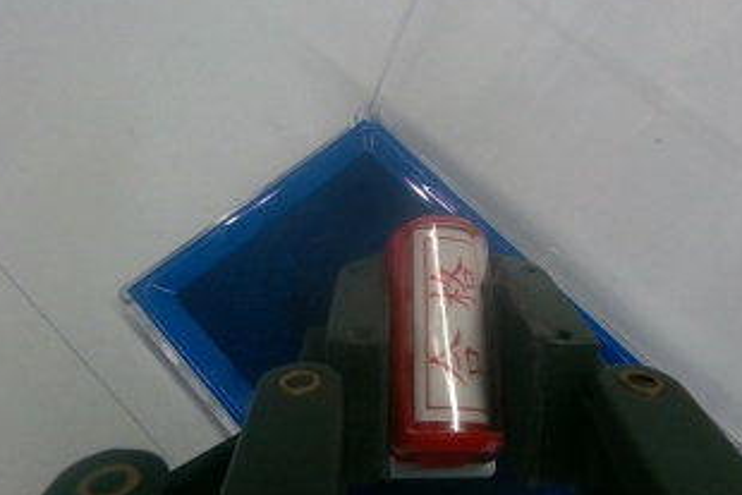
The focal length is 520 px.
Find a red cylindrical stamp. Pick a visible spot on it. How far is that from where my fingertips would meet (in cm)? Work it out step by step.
Where the fingertips would meet: at (432, 302), depth ≈ 11.2 cm
Red cylindrical stamp: at (446, 436), depth ≈ 7.8 cm
Forward = object depth - fingertip depth = 7.8 - 11.2 = -3.4 cm
Right of the fingertips ≈ -0.1 cm
Down from the fingertips ≈ 1.8 cm
Distance = √(forward² + right² + down²) = √((-3.4)² + (-0.1)² + 1.8²) = 3.8 cm
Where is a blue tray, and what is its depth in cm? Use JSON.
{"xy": [233, 300], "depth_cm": 13.0}
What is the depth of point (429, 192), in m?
0.15
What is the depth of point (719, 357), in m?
0.15
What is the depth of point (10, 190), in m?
0.15
